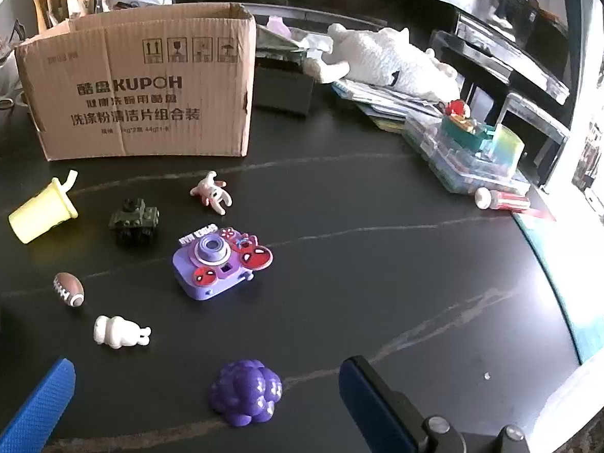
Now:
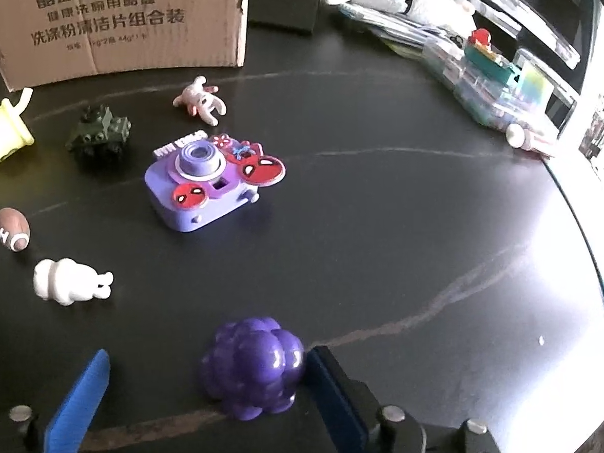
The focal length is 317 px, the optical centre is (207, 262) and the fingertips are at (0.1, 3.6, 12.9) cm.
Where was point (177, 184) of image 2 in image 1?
[196, 267]
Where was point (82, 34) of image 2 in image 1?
[115, 121]
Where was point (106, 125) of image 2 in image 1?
[142, 213]
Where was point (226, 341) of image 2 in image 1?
[227, 374]
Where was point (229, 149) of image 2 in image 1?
[233, 240]
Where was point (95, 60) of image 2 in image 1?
[124, 145]
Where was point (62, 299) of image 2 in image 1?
[115, 344]
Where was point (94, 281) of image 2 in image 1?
[137, 332]
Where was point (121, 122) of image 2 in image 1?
[152, 211]
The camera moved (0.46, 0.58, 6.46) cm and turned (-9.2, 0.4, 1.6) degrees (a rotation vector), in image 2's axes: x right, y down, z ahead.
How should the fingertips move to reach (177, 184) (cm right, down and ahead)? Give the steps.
In image 1: (196, 267)
Lens distortion: small
With the camera's turn undone = (196, 267) rotated by (9.2, -0.4, -1.6) degrees = (193, 216)
Parallax in y = 216 - 184 = 32 px
Pixels from centre = 216 - 262 = -46 px
Depth = (focal length * move down - pixels from centre * move ahead) / parallax = (317 * 0.58 - (-46) * 6.46) / 32 = (183.86 - (-297.16)) / 32 = 481.02 / 32 = 15.0 cm
Right of the camera = (x - centre x) * depth / focal length = (177 - 207) * 15.0 / 317 = -1.4 cm
Down from the camera = (y - centre y) * depth / focal length = (184 - 262) * 15.0 / 317 = -3.7 cm
Offset = (right, down, depth) - fingertips = (-1.4, -3.7, 15.0) - (0.1, 3.6, 12.9) = (-1.5, -7.3, 2.1) cm
Between the fingers? no
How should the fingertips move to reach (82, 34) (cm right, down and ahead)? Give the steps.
In image 1: (115, 121)
Lens distortion: too large to triangulate
Estimated depth ≈ 19.7 cm
Right of the camera ≈ -10.4 cm
Down from the camera ≈ -19.0 cm
Offset = (right, down, depth) - fingertips = (-10.4, -19.0, 19.7) - (0.1, 3.6, 12.9) = (-10.5, -22.6, 6.8) cm
Between the fingers? no
